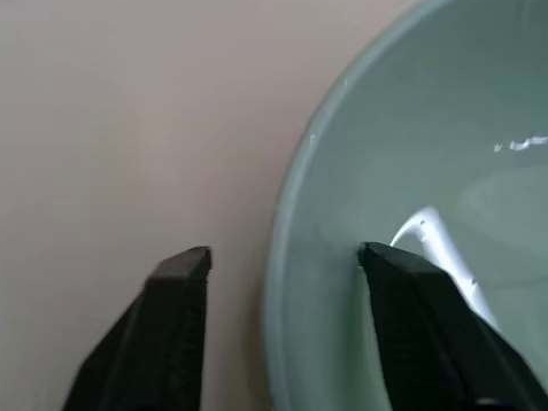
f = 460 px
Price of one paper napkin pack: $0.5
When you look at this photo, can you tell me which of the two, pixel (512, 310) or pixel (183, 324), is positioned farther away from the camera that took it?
pixel (512, 310)
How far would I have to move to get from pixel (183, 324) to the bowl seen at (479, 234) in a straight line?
3.2 inches
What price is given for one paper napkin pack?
The price given is $0.5.
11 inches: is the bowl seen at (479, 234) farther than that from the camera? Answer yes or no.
no
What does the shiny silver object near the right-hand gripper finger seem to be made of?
It seems to be made of metal.
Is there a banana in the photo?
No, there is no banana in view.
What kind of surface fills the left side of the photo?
It is a plain, smooth, pale beige-pink surface.
